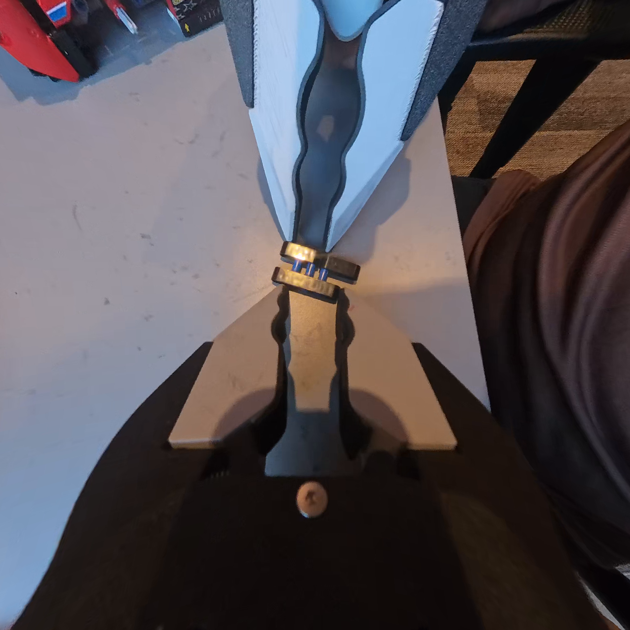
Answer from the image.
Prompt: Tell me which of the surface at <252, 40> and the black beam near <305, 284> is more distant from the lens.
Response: black beam near <305, 284>

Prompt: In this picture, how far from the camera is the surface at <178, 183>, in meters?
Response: 0.162

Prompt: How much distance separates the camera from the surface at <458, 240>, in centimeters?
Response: 16.7

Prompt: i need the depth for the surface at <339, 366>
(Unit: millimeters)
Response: 149

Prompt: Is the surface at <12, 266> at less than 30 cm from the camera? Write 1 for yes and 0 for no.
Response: 1

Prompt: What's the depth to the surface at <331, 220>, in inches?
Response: 5.4

